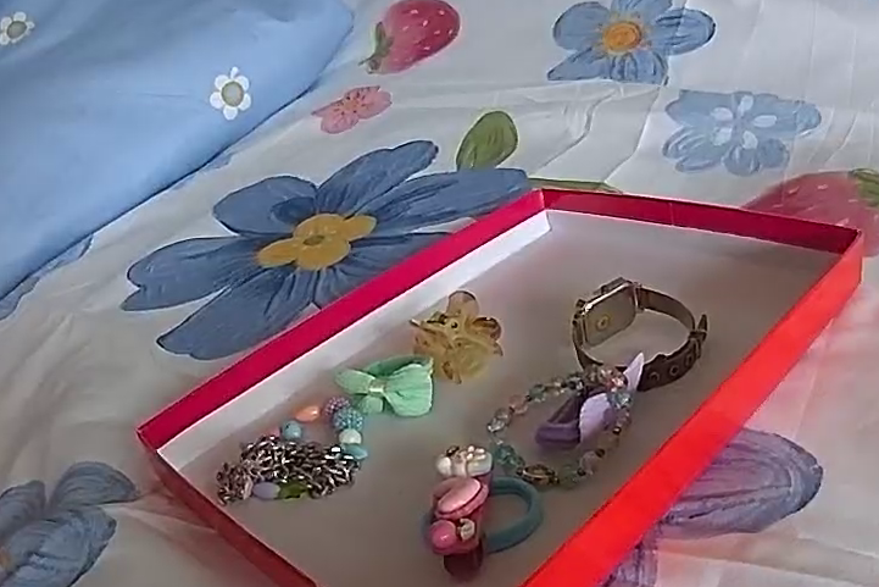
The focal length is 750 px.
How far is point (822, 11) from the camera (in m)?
0.502
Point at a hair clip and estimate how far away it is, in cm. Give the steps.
Position in the image: (455, 333)
Edges: (434, 312), (483, 368)
Apparent size = sqrt((483 - 434)^2 + (368 - 312)^2) = 74 px
Physical size: about 3.4 cm
Distance from the camera = focal length * physical size / apparent size = 750 * 3.4 / 74 = 34.5 cm
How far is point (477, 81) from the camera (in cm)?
64.0
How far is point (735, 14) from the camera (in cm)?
54.0
